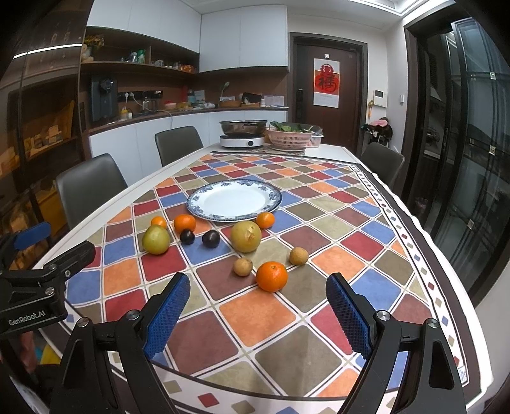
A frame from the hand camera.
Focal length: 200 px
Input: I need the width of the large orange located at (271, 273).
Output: Maybe 39 mm.
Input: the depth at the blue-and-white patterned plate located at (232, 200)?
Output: Roughly 462 mm.
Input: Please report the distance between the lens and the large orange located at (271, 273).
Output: Approximately 233 mm.
